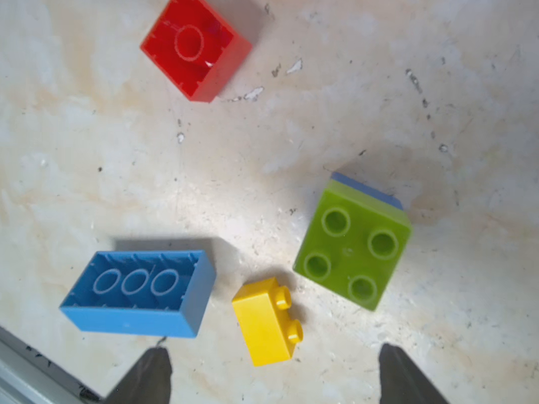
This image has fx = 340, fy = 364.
Query: If I tell a helper to swap the small yellow brick at [268, 321] with the blue long brick at [138, 291], in which direction would they carry the small yellow brick at [268, 321] across the image, right or left?
Result: left
Query: Suppose a light puff of air blows the blue long brick at [138, 291] slightly toward the camera's left. Do the blue long brick at [138, 291] and the small yellow brick at [268, 321] end up closer together or further apart?
Result: further apart
